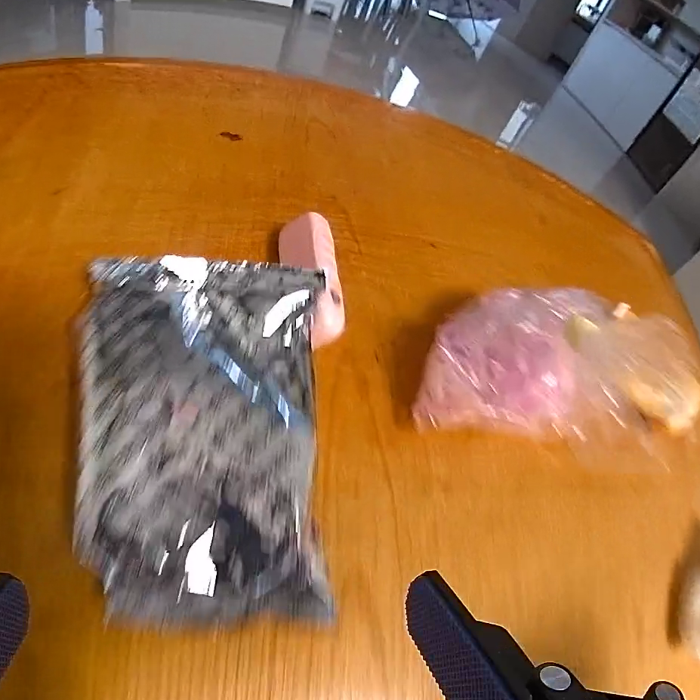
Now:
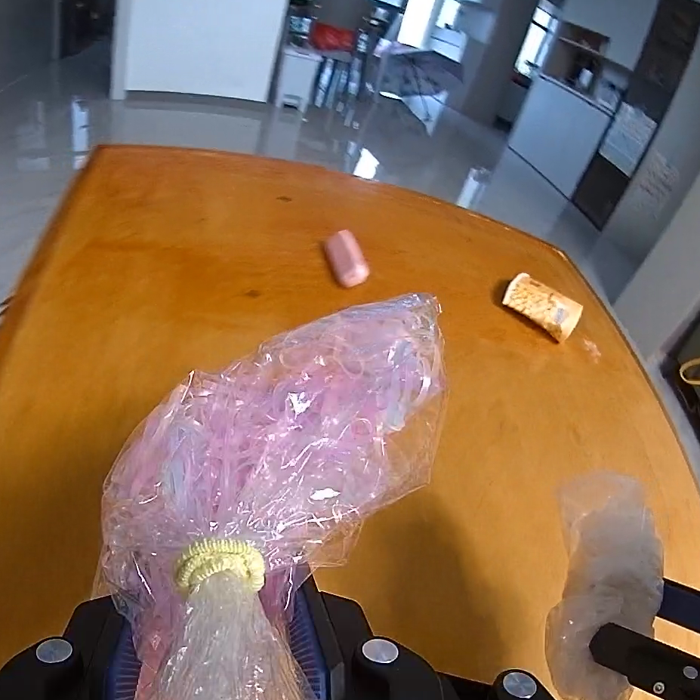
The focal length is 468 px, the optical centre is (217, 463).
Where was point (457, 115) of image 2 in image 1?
[510, 44]
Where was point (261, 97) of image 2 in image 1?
[288, 2]
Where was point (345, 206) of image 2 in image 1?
[343, 147]
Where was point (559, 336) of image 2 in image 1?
[657, 425]
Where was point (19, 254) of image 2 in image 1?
out of view
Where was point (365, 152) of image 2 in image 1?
[407, 70]
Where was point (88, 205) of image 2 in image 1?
out of view
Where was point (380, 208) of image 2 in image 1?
[406, 153]
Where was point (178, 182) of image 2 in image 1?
[56, 118]
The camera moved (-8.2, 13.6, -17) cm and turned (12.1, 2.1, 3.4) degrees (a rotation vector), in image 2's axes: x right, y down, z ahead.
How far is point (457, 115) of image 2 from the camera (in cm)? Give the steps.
Match in image 1: (510, 44)
Lens distortion: too large to triangulate
Depth by eye ≈ 320.7 cm
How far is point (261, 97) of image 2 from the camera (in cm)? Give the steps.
Match in image 1: (288, 2)
Lens distortion: too large to triangulate
Depth by eye ≈ 192.2 cm
